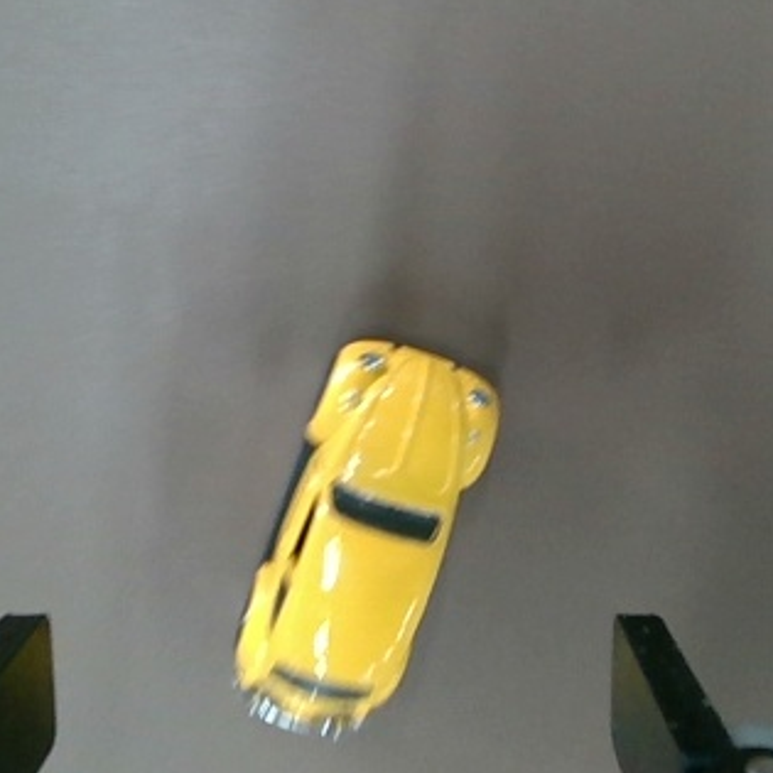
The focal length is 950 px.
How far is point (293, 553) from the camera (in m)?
0.247
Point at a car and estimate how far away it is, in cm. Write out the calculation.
Position in the image: (364, 531)
Edge pixels: (286, 726), (433, 355)
Span in pixels = √((433 − 286)² + (726 − 355)²) = 399 px
Physical span ≈ 10.9 cm
Depth = focal length × physical span / span in pixels = 950 × 10.9 / 399 = 26.0 cm
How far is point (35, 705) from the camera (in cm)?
14.4
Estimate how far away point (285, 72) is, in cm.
25.2
